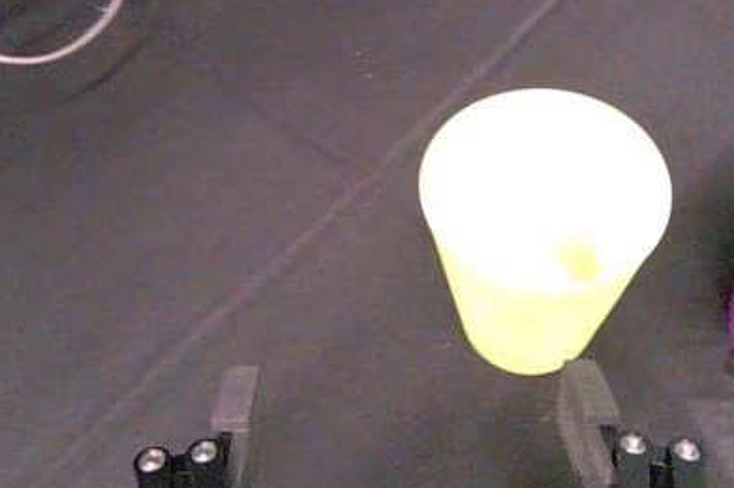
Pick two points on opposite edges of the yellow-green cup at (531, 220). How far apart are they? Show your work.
Physical size ≈ 6.2 cm
Edge pixels: (428, 149), (626, 285)
Apparent size = √((626 - 428)² + (285 - 149)²) = 240 px
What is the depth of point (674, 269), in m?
0.26
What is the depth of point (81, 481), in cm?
24.3
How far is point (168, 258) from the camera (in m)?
0.29
